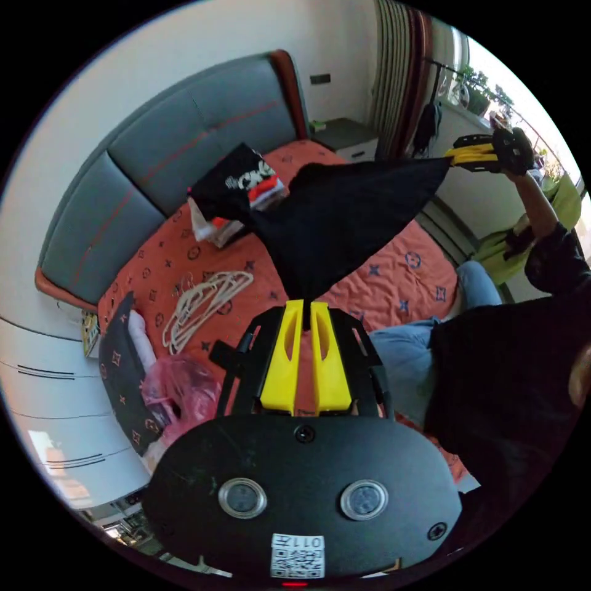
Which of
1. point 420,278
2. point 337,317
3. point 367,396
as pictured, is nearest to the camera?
point 367,396

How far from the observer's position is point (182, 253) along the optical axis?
67.4 cm

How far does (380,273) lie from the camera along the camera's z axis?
0.548 metres

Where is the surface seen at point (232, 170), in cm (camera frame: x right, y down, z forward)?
(-23.1, -46.0, 49.5)

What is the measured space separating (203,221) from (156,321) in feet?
1.599

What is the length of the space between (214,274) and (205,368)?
34.9 cm

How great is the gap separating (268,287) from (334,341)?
517 mm

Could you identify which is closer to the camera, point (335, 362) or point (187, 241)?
point (335, 362)

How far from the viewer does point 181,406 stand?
16.29 inches

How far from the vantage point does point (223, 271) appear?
62.2cm

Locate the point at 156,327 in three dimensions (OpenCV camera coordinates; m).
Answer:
(-0.631, 0.123, 0.619)

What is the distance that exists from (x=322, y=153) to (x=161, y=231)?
38.11 inches

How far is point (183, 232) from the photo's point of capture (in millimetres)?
701

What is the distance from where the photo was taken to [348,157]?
2.894 ft

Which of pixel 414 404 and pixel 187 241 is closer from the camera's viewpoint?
pixel 414 404

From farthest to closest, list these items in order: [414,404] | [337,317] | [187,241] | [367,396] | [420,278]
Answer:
[187,241] > [420,278] > [414,404] > [337,317] > [367,396]

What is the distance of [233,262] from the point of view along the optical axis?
0.627m

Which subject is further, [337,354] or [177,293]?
[177,293]

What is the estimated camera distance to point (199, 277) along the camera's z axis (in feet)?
2.067

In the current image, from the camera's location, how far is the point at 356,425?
0.154 feet

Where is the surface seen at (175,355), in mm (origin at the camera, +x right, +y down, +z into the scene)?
(-443, 204, 523)

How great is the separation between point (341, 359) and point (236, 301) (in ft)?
1.841

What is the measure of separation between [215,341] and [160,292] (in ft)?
1.285
